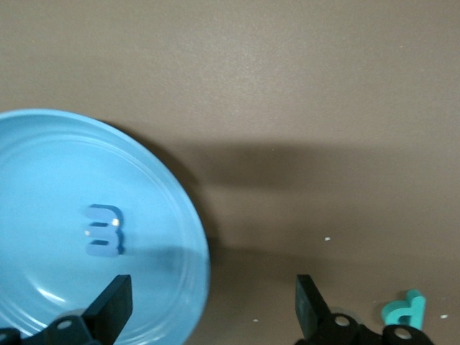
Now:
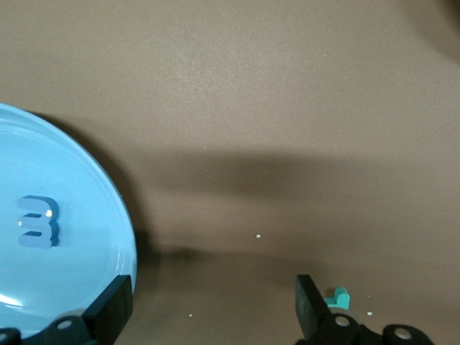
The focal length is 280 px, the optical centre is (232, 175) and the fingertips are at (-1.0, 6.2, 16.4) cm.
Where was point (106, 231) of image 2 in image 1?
[170, 238]
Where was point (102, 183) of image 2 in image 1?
[168, 190]
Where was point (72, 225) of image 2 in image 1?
[137, 233]
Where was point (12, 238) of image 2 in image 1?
[79, 247]
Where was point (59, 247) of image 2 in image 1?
[125, 255]
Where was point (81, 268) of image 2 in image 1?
[146, 276]
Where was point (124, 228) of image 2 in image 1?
[190, 233]
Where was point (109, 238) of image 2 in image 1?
[173, 244]
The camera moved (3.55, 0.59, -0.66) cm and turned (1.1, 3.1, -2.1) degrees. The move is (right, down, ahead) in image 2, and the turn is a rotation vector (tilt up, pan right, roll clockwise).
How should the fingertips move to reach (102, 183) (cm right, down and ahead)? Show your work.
Match in image 1: (168, 190)
Lens distortion: small
Without the rotation = (168, 190) rotated by (-1.1, -3.1, 2.1) degrees = (151, 193)
Disparity in x = 151 − 102 = 49 px
Pixels from centre = 151 − 232 = -81 px
Depth = (focal length × move right − pixels from centre × move ahead) ÷ disparity = (280 × 3.55 − (-81) × (-0.66)) ÷ 49 = (994 − 53.46) ÷ 49 = 940.54 ÷ 49 = 19.2 cm
Right of the camera = (x − centre x) × depth ÷ focal length = (102 − 232) × 19.2 ÷ 280 = -8.9 cm
Down from the camera = (y − centre y) × depth ÷ focal length = (183 − 175) × 19.2 ÷ 280 = 0.5 cm
Offset = (right, down, depth) − fingertips = (-8.9, 0.5, 19.2) − (-1.0, 6.2, 16.4) = (-7.9, -5.7, 2.8) cm
Between the fingers? no
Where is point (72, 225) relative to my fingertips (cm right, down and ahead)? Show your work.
Match in image 1: (137, 233)
Lens distortion: small
Without the rotation = (137, 233) rotated by (-1.1, -3.1, 2.1) degrees = (117, 236)
Disparity in x = 117 − 72 = 45 px
Pixels from centre = 117 − 232 = -115 px
Depth = (focal length × move right − pixels from centre × move ahead) ÷ disparity = (280 × 3.55 − (-115) × (-0.66)) ÷ 45 = (994 − 75.9) ÷ 45 = 918.1 ÷ 45 = 20.4 cm
Right of the camera ≈ -11.8 cm
Down from the camera ≈ 3.7 cm
Offset = (right, down, depth) − fingertips = (-11.8, 3.7, 20.4) − (-1.0, 6.2, 16.4) = (-10.8, -2.5, 4.0) cm
Between the fingers? no
